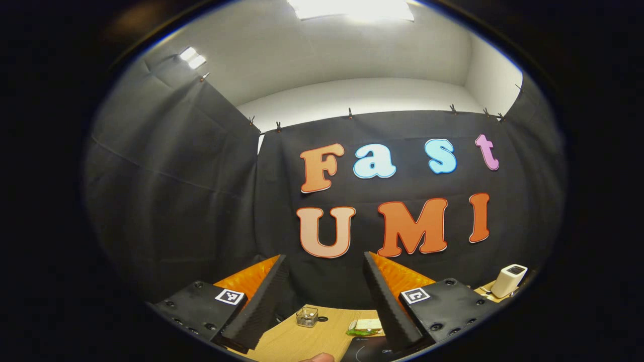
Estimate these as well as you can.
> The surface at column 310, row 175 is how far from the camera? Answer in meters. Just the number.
0.892
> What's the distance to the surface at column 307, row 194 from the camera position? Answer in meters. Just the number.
0.875
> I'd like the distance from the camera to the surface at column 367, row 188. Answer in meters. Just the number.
0.771
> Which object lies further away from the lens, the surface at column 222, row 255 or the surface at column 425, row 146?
surface at column 425, row 146
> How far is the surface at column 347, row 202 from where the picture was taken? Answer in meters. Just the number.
0.790
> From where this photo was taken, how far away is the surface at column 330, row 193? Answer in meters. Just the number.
0.832
